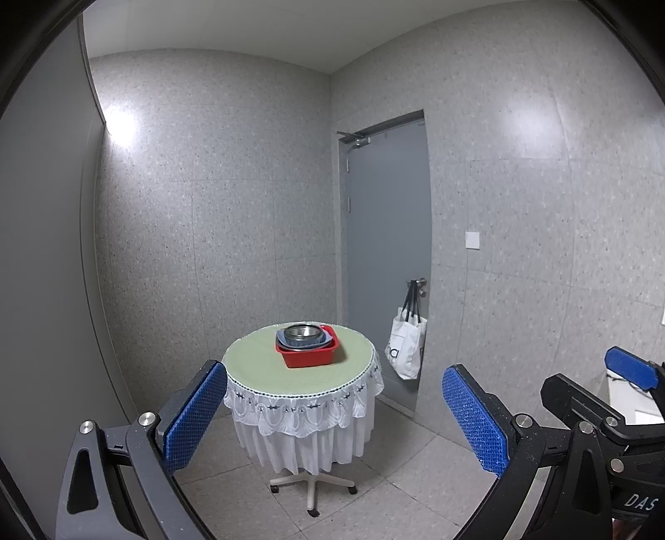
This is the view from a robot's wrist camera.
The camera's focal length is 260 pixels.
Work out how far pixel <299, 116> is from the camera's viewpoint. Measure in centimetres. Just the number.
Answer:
168.3
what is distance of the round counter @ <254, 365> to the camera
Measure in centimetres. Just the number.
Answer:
89.2
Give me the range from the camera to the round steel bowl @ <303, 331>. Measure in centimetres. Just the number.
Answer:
94.2
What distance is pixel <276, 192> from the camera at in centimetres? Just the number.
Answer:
170.5
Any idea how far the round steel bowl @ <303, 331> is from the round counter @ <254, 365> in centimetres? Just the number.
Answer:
22.7
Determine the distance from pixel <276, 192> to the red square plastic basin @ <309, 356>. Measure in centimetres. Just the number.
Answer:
127.6
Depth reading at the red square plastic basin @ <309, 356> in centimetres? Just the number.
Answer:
86.7
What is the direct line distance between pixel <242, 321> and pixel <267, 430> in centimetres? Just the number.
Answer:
109.3
